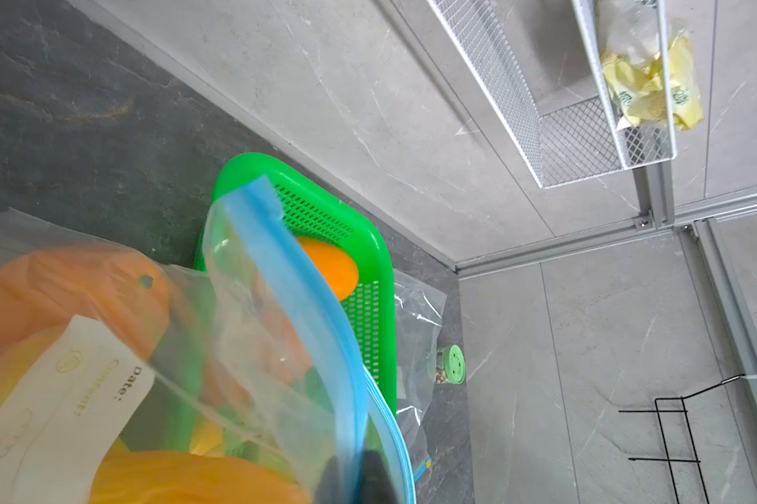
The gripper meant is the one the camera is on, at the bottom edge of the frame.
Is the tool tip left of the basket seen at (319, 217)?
No

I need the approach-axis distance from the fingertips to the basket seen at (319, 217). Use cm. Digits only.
36.0

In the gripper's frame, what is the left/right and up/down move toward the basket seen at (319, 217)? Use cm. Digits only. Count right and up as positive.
[-4.1, -5.9]

